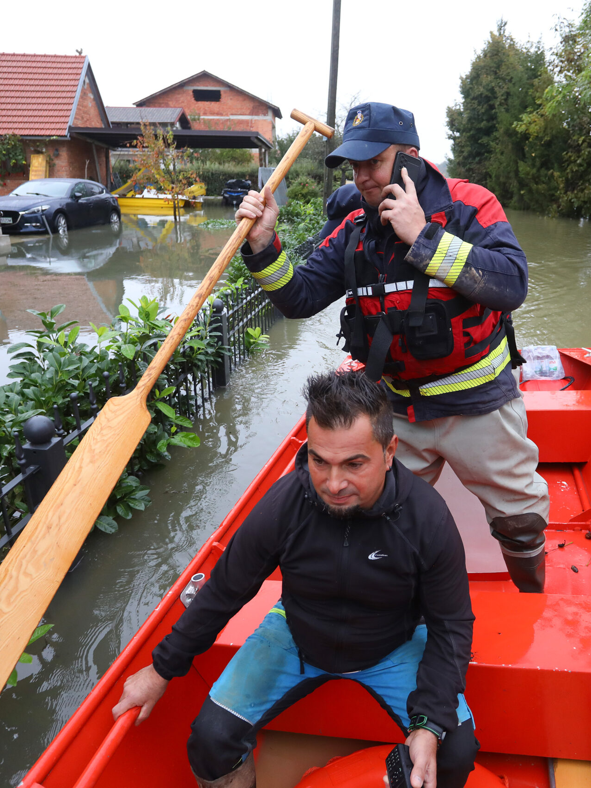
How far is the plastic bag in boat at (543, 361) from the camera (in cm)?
416.0
